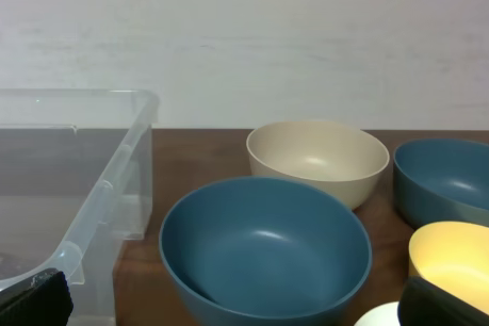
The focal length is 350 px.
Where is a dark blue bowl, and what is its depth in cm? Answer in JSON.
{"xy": [465, 181], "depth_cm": 43.1}
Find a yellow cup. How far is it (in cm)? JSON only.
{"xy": [470, 258], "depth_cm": 31.8}
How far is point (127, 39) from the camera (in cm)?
51.0
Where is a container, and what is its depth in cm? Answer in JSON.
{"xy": [22, 194], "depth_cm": 40.9}
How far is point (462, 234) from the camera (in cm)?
31.5
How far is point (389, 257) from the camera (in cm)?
34.3
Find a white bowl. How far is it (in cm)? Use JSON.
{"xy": [321, 153], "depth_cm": 48.6}
